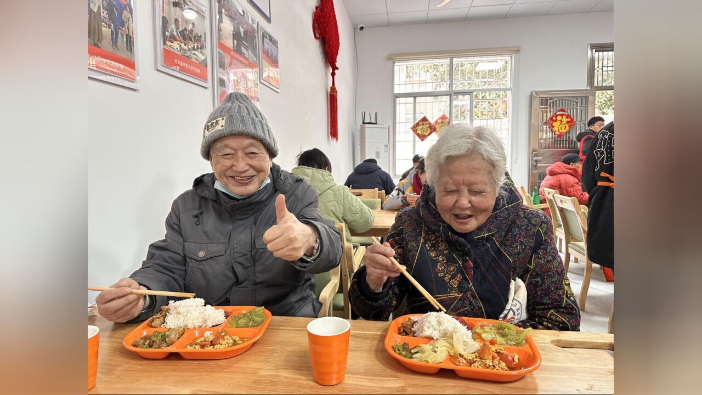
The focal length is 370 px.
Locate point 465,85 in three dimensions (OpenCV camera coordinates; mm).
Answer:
(2220, -2167, 7211)

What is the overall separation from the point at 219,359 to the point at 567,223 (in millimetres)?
3455

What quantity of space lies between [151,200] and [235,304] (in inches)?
22.1

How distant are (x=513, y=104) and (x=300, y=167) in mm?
5751

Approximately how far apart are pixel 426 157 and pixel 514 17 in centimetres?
685

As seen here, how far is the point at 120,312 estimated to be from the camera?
37.4 inches

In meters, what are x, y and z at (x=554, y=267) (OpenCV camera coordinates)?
(0.66, 0.23, 1.21)

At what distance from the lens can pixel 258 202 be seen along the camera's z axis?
1.30m

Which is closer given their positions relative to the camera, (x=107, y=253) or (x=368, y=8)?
(x=107, y=253)

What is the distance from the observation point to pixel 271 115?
9.35ft

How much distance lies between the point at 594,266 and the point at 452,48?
194 inches

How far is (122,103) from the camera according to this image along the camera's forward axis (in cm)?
129

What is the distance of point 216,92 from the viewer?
6.54 feet

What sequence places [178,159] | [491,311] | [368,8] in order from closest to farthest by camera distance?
[491,311] → [178,159] → [368,8]

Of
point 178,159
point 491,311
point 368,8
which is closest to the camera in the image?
point 491,311

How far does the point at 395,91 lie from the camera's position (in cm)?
735

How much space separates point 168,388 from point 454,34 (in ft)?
24.8

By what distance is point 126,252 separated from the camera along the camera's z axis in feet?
4.38

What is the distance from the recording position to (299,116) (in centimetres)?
362

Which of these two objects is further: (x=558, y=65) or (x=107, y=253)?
(x=558, y=65)

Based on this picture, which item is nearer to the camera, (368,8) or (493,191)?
(493,191)

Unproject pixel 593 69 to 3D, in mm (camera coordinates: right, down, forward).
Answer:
(4230, -2237, 6520)

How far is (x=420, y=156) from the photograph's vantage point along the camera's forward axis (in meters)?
5.21
